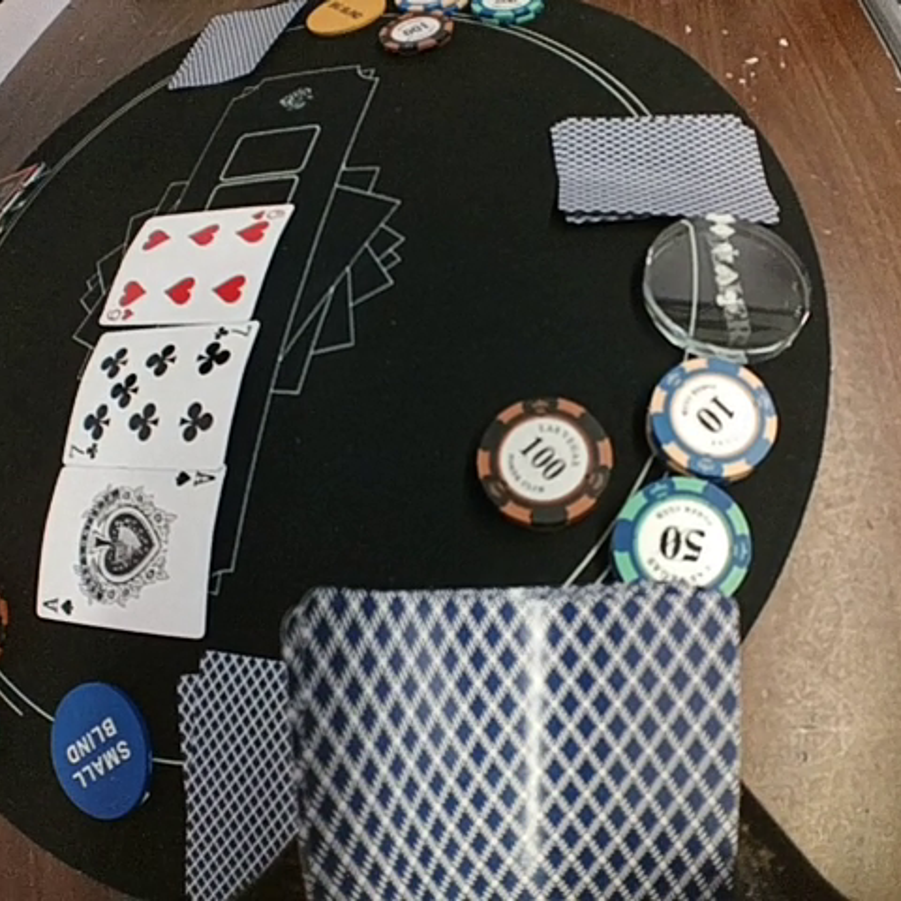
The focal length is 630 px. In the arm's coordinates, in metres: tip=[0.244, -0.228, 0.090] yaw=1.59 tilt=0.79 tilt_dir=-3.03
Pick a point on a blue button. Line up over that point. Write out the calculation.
Blue button: at (98, 731)
Where the gripper would land: (541, 797)
Gap right in the picture ≈ -0.159 m
Gap up in the picture ≈ -0.008 m (as if seen from straight overhead; perspective puts the point's pixel above the landing spot)
Picture right, in the arm's axes = (cos(yaw), sin(yaw)) = (cos(1.59), sin(1.59)) = (-0.019, 1.000)
Picture up, in the arm's axes = (-sin(yaw), cos(yaw)) = (-1.000, -0.019)
Move = gap right * picture right + gap up * picture up = -0.159 * (-0.019, 1.000) + (-0.008) * (-1.000, -0.019) = (0.011, -0.159) m
New position = tip + move = (0.244, -0.228) + (0.011, -0.159) = (0.255, -0.387) m
Distance to move = sqrt(0.011^2 + (-0.159)^2) = 0.159 m
Lined up before moving (within 0.02 m)? 0.159 >= 0.02, so no
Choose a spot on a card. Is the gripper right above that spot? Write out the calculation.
Card: at (128, 535)
Where the gripper would land: (541, 797)
Gap right in the picture ≈ -0.156 m
Gap up in the picture ≈ 0.063 m
Picture right, in the arm's axes = (cos(yaw), sin(yaw)) = (cos(1.59), sin(1.59)) = (-0.019, 1.000)
Picture up, in the arm's axes = (-sin(yaw), cos(yaw)) = (-1.000, -0.019)
Move = gap right * picture right + gap up * picture up = -0.156 * (-0.019, 1.000) + 0.063 * (-1.000, -0.019) = (-0.060, -0.157) m
New position = tip + move = (0.244, -0.228) + (-0.060, -0.157) = (0.184, -0.385) m
Distance to move = sqrt((-0.060)^2 + (-0.157)^2) = 0.168 m
Lined up (within 0.02 m)? 0.168 >= 0.02, so no
